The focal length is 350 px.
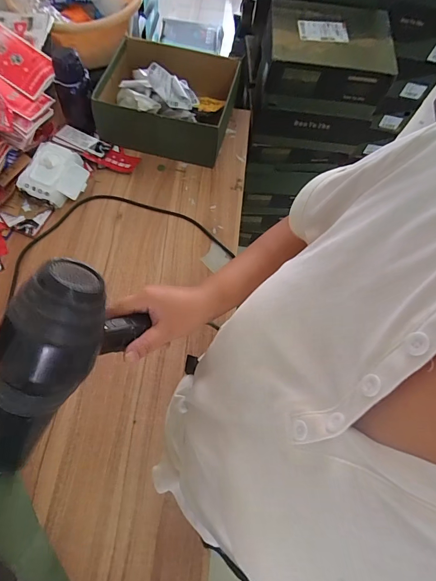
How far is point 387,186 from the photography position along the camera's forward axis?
0.879ft

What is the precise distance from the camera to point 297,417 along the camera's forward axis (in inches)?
9.01

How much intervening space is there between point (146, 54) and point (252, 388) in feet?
3.250

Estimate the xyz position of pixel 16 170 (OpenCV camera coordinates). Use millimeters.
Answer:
(-483, -285, 788)

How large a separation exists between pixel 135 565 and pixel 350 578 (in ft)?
1.695

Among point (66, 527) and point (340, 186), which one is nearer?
point (340, 186)

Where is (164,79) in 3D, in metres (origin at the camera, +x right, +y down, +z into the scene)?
(-0.129, -0.491, 0.810)

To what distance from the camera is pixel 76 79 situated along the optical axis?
81.4cm

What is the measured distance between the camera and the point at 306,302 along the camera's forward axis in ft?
0.887

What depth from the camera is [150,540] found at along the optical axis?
564mm

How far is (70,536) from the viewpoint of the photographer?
1.814ft

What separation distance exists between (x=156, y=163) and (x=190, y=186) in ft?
0.387

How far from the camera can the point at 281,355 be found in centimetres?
26.1

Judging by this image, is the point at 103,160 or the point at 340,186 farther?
the point at 103,160

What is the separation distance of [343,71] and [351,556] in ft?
3.486

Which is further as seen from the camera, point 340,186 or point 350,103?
point 350,103

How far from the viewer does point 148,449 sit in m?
0.625

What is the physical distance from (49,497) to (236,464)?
49.4 cm

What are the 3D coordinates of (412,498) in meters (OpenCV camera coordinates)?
(0.092, 0.099, 0.172)

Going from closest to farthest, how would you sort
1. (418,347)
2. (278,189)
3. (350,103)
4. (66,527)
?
(418,347) < (66,527) < (350,103) < (278,189)

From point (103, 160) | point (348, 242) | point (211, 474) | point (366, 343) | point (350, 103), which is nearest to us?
point (366, 343)

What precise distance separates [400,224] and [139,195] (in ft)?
2.421

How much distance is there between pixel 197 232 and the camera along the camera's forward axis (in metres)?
0.844
